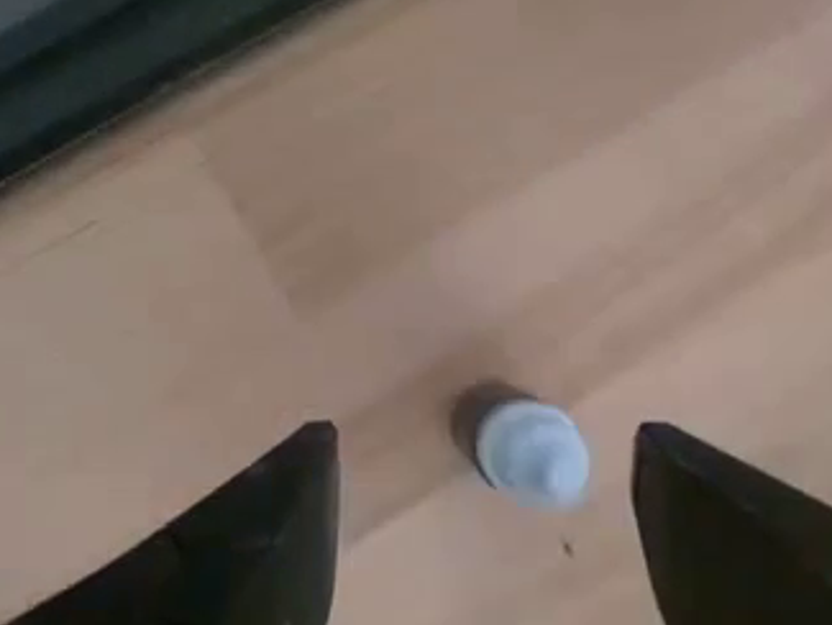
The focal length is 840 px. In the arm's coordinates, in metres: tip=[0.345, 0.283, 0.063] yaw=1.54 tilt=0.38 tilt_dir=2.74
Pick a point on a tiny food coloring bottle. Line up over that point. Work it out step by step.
Tiny food coloring bottle: at (528, 449)
Where the gripper would land: (404, 421)
Offset right in the image ≈ 0.019 m
Offset up in the image ≈ -0.002 m
Image right, in the arm's axes = (cos(yaw), sin(yaw)) = (cos(1.54), sin(1.54)) = (0.031, 1.000)
Image up, in the arm's axes = (-sin(yaw), cos(yaw)) = (-1.000, 0.031)
Move = offset right × image right + offset up × image up = 0.019 × (0.031, 1.000) + (-0.002) × (-1.000, 0.031) = (0.003, 0.019) m
Goal = tip + move = (0.345, 0.283) + (0.003, 0.019) = (0.348, 0.302) m
Distance to move = √(0.003² + 0.019²) = 0.019 m
Lined up to begin with (within 0.02 m)? 0.019 < 0.02, so yes
